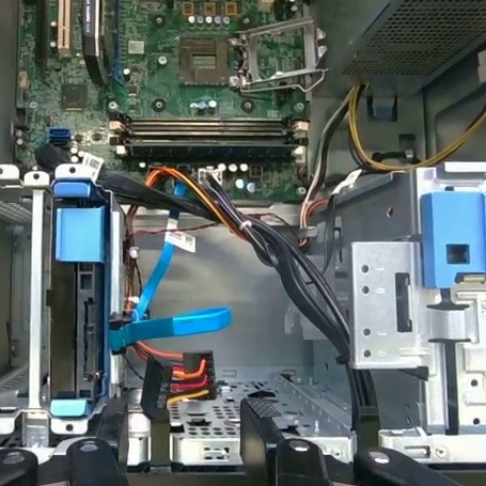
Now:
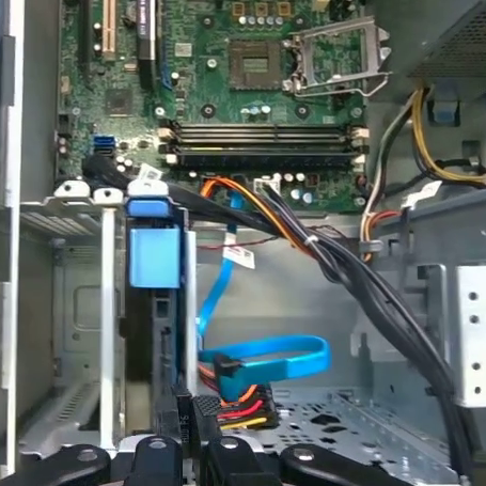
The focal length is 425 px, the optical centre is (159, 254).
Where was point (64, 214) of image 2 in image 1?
[6, 197]
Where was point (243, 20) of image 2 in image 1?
[192, 19]
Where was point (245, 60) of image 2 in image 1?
[194, 57]
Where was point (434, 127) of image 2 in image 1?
[373, 122]
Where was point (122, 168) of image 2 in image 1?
[75, 158]
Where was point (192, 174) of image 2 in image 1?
[142, 165]
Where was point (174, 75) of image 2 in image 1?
[126, 71]
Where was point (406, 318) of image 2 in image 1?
[325, 297]
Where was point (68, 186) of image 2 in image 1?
[0, 169]
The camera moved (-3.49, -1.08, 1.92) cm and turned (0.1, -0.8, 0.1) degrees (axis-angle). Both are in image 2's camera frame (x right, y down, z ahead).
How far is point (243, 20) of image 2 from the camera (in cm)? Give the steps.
Match in image 1: (192, 19)
Lens distortion: small
Without the rotation = (192, 19) rotated by (-0.1, 0.8, -0.1) degrees = (198, 20)
Shift in x = 198 - 243 = -45 px
Pixels from centre = 198 - 159 = 39 px
Depth = (focal length · move right - pixels from centre · move ahead) / shift = (425 · (-3.49) - 39 · 1.92) / (-45) = (-1483.25 - 74.88) / (-45) = -1558.13 / (-45) = 34.6 cm
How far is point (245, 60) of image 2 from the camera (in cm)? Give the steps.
Match in image 1: (194, 57)
Lens distortion: small
Without the rotation = (194, 57) rotated by (-0.1, 0.8, -0.1) degrees = (200, 58)
Shift in x = 200 - 245 = -45 px
Pixels from centre = 200 - 159 = 41 px
Depth = (focal length · move right - pixels from centre · move ahead) / shift = (425 · (-3.49) - 41 · 1.92) / (-45) = (-1483.25 - 78.72) / (-45) = -1561.97 / (-45) = 34.7 cm
